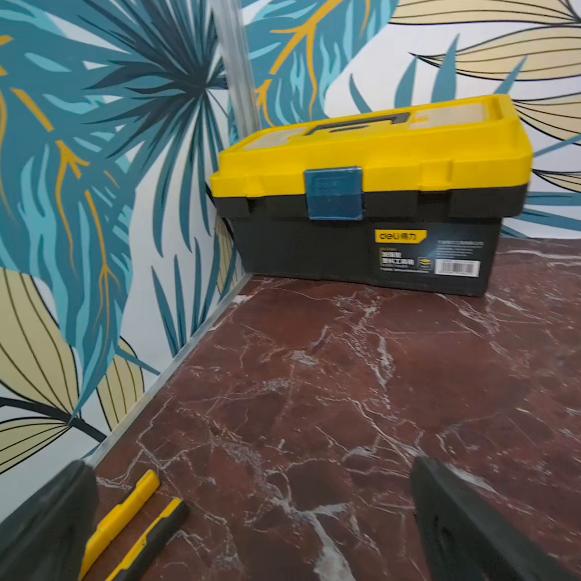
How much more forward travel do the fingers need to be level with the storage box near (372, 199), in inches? That'd be 11.9 inches.
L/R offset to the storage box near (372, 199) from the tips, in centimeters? About 13.2 centimeters to the right.
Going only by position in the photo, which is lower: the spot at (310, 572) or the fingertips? The spot at (310, 572) is lower in the photo.
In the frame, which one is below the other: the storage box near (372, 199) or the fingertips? The fingertips appear below the storage box near (372, 199) in the frame.
